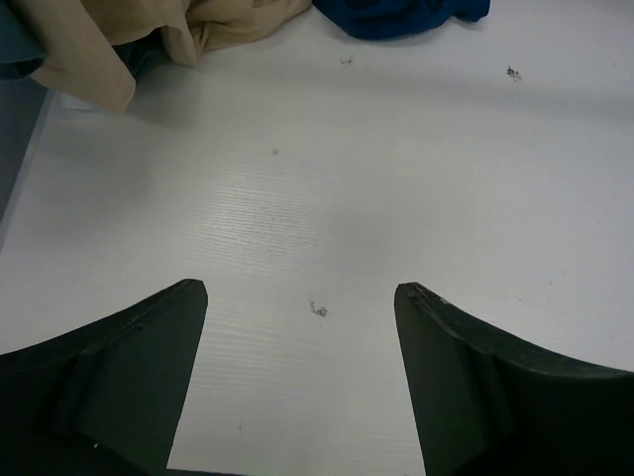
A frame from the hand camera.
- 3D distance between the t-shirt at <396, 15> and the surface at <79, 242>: 393 mm
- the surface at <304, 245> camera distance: 365 mm
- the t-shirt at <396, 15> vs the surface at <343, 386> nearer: the surface at <343, 386>
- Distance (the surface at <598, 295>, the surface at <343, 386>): 274 mm
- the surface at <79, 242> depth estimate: 343 mm
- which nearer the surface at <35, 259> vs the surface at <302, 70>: the surface at <35, 259>
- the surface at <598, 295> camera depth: 383 mm
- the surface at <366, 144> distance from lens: 397 mm
